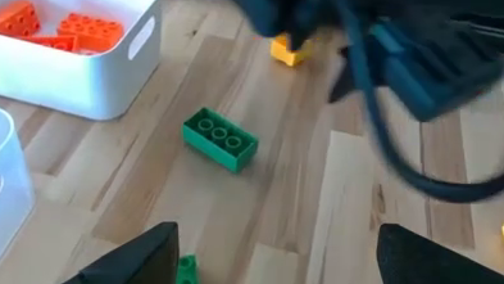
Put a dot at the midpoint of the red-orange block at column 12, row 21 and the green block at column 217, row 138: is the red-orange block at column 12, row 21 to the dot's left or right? left
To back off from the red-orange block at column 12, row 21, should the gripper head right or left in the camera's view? right
